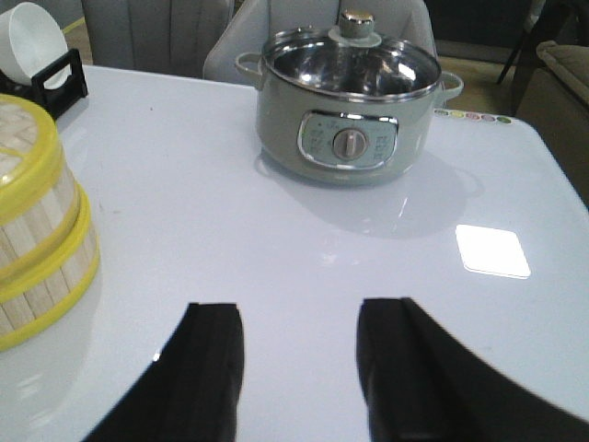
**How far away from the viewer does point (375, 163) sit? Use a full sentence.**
The depth of point (375, 163) is 565 millimetres.

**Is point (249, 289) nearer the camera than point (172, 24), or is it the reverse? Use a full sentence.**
Out of point (249, 289) and point (172, 24), closest to the camera is point (249, 289).

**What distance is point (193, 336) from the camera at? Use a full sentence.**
The z-distance from the camera to point (193, 336) is 98 millimetres.

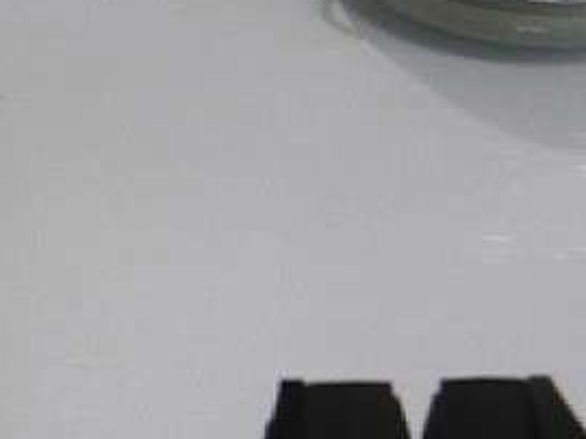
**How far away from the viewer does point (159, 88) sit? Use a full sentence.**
The depth of point (159, 88) is 564 millimetres.

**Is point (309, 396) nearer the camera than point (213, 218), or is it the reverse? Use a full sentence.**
Out of point (309, 396) and point (213, 218), closest to the camera is point (309, 396).

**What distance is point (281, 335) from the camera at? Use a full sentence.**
The z-distance from the camera to point (281, 335) is 421 millimetres.

